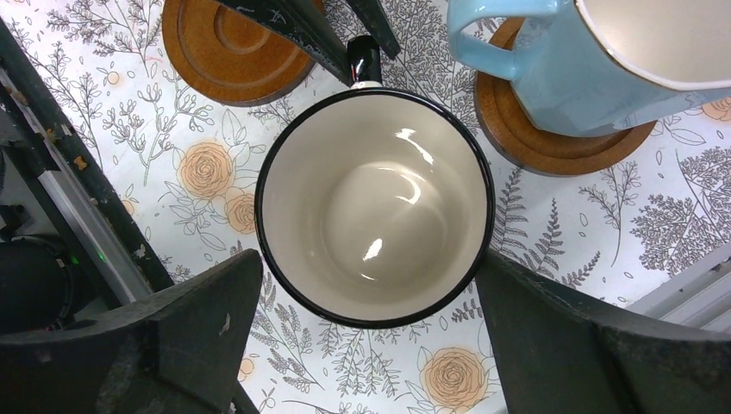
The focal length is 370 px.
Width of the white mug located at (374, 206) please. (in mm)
~87 millimeters
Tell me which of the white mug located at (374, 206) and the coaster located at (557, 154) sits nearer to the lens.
the white mug
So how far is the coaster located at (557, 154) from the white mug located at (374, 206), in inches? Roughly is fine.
~5 inches
